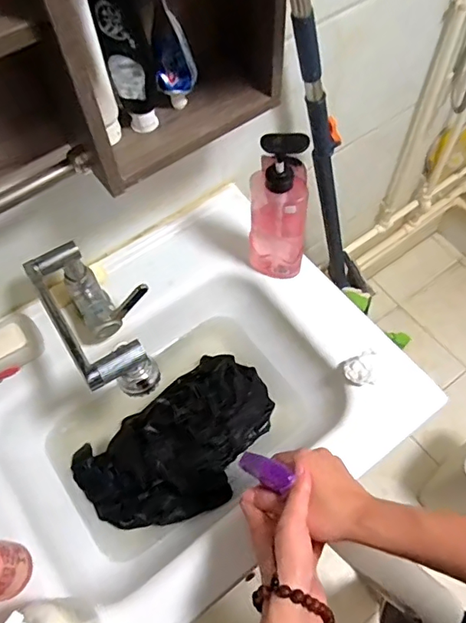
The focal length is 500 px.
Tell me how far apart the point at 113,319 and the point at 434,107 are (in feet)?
2.90

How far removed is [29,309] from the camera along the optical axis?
0.73 metres

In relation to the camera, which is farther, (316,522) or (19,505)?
(19,505)

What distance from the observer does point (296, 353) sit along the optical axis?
769 millimetres

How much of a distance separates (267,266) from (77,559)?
47.2cm

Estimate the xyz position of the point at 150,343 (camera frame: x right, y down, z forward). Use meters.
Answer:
(-0.133, 0.051, 0.815)

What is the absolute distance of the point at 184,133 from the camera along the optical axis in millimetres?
565

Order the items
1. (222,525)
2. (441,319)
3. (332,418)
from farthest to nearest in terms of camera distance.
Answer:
(441,319) > (332,418) > (222,525)

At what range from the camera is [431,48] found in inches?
37.89

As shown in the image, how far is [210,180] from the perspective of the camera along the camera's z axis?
2.652ft

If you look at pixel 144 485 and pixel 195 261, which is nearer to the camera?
pixel 144 485

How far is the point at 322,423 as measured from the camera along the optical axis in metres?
0.73

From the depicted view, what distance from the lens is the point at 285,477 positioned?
0.50 meters

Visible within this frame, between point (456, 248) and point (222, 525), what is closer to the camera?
point (222, 525)

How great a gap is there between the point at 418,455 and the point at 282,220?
1.11 meters

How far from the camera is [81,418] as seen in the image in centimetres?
77.2

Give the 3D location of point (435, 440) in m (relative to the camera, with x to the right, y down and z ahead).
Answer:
(0.610, 0.386, 1.510)

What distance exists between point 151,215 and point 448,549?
60.3 centimetres

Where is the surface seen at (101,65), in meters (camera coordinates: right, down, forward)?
(-0.121, -0.226, 0.462)

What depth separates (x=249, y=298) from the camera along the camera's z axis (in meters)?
0.80

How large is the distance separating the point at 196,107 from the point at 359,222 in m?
0.87

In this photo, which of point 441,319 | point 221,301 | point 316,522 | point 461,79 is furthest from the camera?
point 441,319

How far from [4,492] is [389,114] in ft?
3.38
